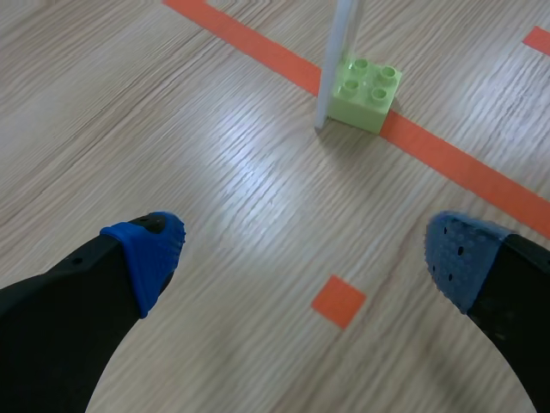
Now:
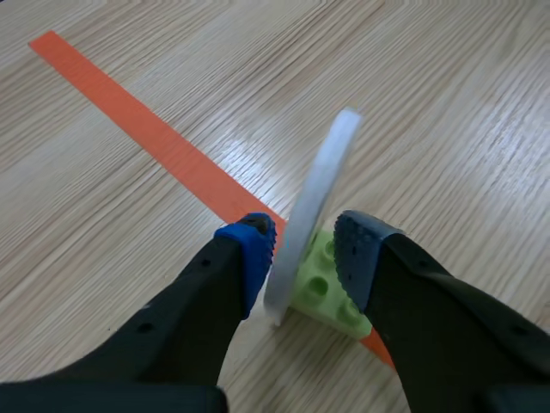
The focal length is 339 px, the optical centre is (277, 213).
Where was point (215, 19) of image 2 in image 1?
out of view
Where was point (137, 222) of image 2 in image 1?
[206, 74]
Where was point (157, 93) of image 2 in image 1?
out of view
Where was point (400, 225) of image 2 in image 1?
[406, 66]
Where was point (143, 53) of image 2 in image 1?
out of view
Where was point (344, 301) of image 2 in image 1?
[369, 95]
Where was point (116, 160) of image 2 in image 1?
[183, 36]
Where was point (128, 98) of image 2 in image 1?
out of view
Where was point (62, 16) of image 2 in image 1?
out of view
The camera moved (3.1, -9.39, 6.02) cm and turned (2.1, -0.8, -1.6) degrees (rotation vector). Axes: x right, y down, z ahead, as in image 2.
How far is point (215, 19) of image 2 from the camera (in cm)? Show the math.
In image 1: out of view, so can't triangulate
Depth ≈ 23.9 cm
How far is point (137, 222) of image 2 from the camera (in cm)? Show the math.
In image 1: (206, 74)
Lens distortion: small
Without the rotation = (206, 74) rotated by (-2.1, 0.8, 1.6) degrees = (216, 87)
Disparity in y = 87 - 222 = -135 px
Pixels from centre = 87 - 213 = -126 px
Depth = (focal length * move down - pixels from centre * move ahead) / disparity = (339 * (-9.39) - (-126) * 6.02) / (-135) = (-3183.21 - (-758.52)) / (-135) = -2424.69 / (-135) = 18.0 cm
